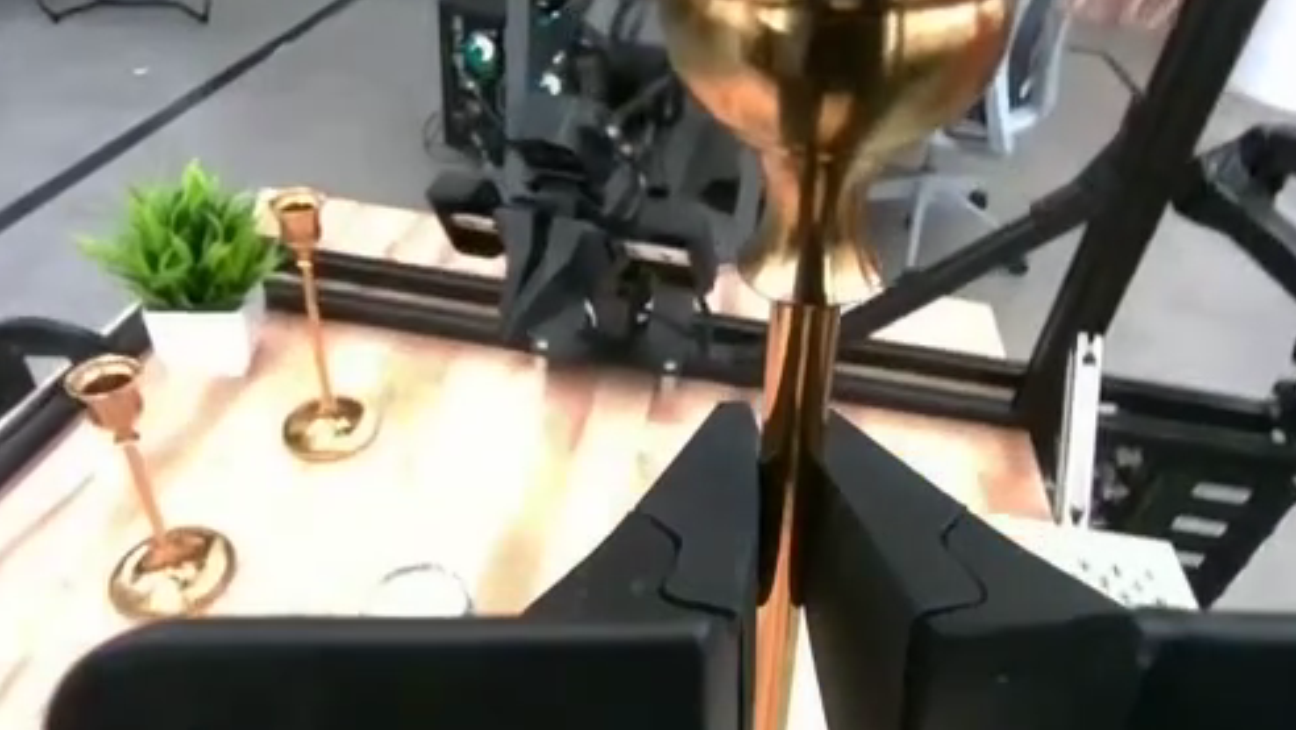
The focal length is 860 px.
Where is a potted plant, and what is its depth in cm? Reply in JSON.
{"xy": [193, 256], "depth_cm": 62.2}
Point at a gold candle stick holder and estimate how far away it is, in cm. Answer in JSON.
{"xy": [175, 570], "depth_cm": 53.4}
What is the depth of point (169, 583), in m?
0.53
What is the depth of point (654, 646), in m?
0.04
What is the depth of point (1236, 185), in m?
0.86
